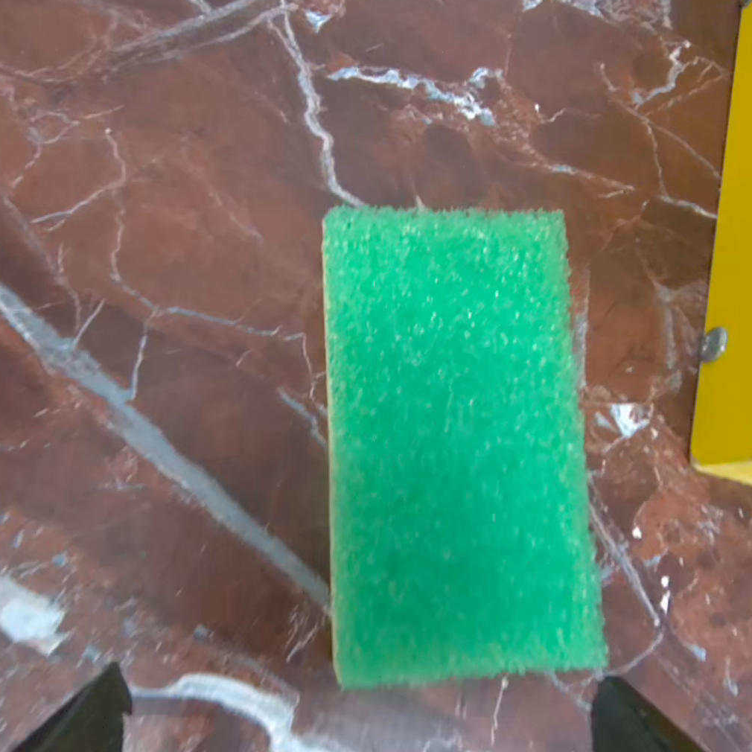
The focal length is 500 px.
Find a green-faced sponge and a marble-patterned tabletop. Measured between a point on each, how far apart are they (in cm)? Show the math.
Green-faced sponge: at (456, 441), depth: about 12.9 cm
Marble-patterned tabletop: at (32, 287), depth: about 14.3 cm
Gap in the image plane: about 12.5 cm
Depth gap = 14.3 - 12.9 = 1.4 cm
Distance = sqrt(gap in the image plane^2 + depth gap^2) = sqrt(12.5^2 + 1.4^2) = 12.6 cm
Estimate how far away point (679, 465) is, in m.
0.157
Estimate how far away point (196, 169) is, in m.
0.153
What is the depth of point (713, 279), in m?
0.165
